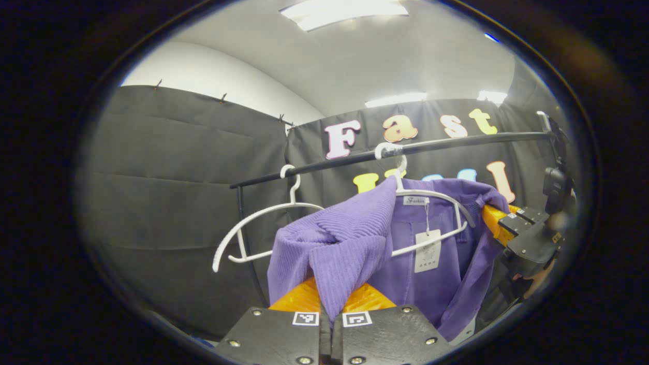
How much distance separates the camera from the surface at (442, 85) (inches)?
65.5
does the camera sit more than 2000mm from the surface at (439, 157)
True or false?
False.
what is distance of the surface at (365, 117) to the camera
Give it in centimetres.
115.8
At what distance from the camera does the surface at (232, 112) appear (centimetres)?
102.1
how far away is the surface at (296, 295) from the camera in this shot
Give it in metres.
0.086
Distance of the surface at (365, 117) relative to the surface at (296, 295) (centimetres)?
130.1
